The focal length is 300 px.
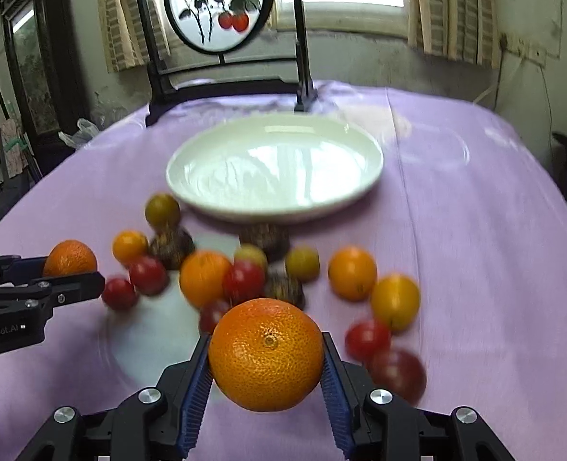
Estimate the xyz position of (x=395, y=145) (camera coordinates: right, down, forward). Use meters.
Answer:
(0.163, -0.126, 0.398)

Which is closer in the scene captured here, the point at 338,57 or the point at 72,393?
the point at 72,393

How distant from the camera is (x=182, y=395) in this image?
70 mm

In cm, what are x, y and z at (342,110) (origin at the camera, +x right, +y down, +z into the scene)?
(10.9, -22.2, 50.8)

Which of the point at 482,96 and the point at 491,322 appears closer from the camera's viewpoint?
the point at 491,322

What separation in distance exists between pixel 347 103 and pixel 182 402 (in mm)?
577

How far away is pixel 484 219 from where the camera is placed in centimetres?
27.0

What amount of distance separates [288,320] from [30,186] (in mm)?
2202

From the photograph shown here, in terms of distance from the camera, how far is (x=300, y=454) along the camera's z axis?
133 millimetres

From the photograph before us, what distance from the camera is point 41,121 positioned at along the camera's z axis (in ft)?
4.171

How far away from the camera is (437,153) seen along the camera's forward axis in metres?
0.376

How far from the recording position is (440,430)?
59 millimetres

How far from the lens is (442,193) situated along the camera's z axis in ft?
1.011

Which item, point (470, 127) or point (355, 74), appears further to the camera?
point (355, 74)

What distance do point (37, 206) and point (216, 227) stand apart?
0.368 m

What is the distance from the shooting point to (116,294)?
0.210 meters

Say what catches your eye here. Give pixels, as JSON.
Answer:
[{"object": "black-framed painted screen", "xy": [220, 1]}]

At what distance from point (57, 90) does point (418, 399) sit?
1.812 meters
